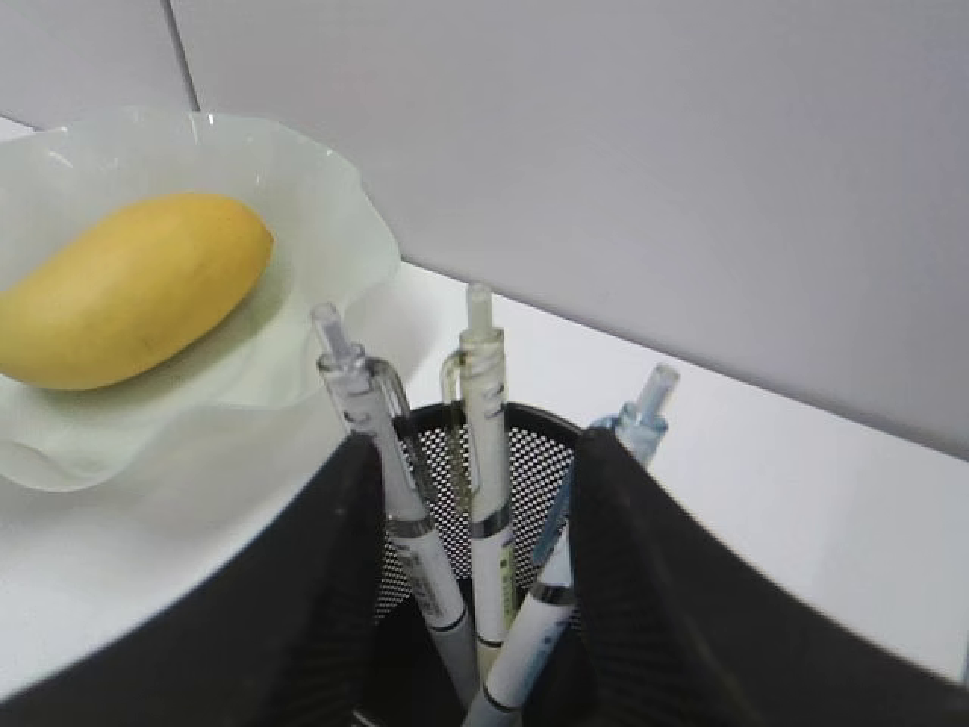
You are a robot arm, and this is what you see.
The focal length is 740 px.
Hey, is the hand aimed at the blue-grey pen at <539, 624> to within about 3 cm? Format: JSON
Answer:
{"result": false}
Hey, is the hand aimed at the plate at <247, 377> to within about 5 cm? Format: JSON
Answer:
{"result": false}
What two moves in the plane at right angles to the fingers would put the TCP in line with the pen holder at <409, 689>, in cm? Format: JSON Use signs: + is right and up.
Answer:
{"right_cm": -2.0, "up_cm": -11.2}
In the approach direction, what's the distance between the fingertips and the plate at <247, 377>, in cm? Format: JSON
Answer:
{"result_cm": 18.3}
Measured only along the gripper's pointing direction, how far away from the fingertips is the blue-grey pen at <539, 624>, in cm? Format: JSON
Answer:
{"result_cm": 2.0}
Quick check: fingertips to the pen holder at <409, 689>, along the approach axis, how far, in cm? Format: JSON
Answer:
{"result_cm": 5.7}
